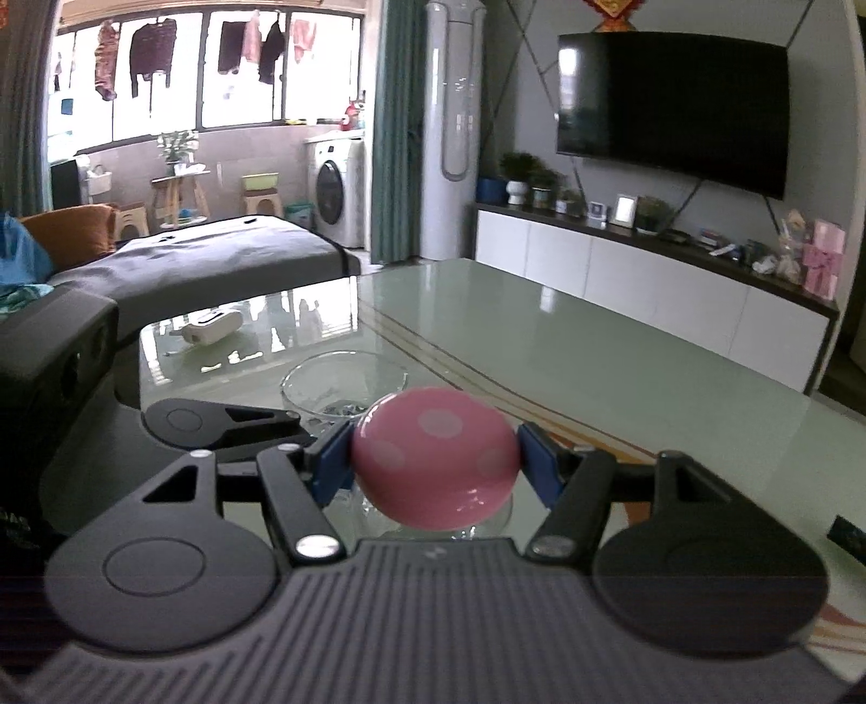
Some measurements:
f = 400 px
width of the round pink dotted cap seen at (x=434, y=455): 5.3 cm.
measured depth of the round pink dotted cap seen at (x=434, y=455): 11.7 cm.
